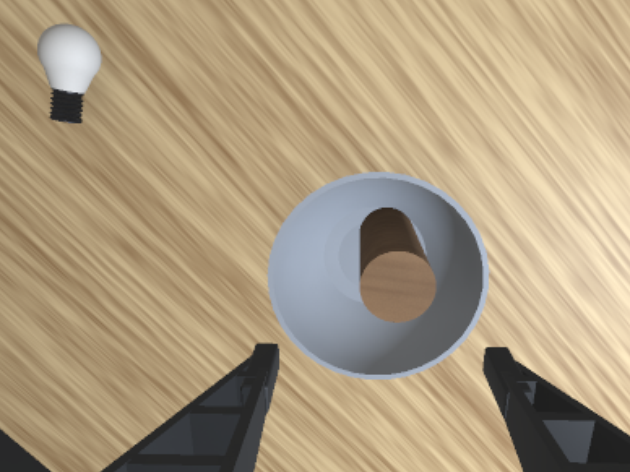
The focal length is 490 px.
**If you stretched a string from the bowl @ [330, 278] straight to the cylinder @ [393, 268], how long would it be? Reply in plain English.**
Somewhere around 0.104m.

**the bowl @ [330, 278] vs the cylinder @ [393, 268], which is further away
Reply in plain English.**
I think the bowl.

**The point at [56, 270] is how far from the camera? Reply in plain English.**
0.326m from the camera.

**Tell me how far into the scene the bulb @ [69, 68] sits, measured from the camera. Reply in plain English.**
Approximately 0.264m.

